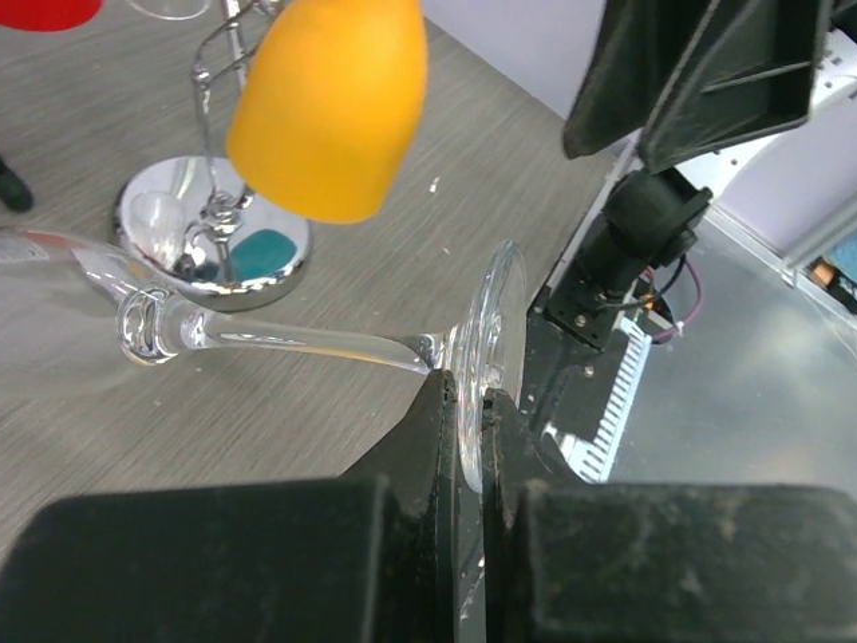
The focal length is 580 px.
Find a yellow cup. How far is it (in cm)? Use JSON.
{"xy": [332, 99], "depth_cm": 24.1}
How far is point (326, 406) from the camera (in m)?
0.42
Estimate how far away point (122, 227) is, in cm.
41.5
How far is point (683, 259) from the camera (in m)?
0.70
